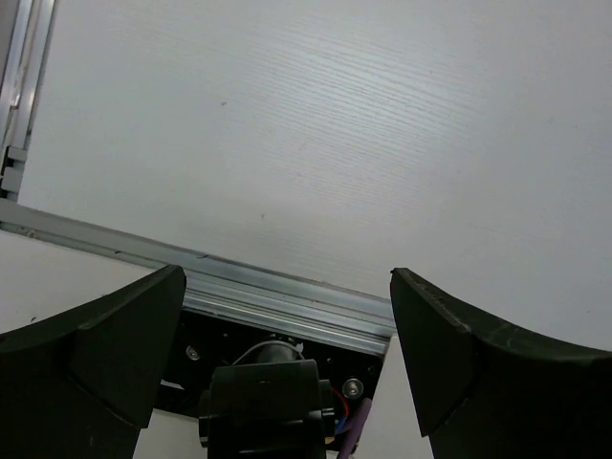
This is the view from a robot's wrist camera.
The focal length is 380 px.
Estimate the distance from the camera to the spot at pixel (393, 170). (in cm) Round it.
34
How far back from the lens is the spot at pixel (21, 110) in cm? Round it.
33
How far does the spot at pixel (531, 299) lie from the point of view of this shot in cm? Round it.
36
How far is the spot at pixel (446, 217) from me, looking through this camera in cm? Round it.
35
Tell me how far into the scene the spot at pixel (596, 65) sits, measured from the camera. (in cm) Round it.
34
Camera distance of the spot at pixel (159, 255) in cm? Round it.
34
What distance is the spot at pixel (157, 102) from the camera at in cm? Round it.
33
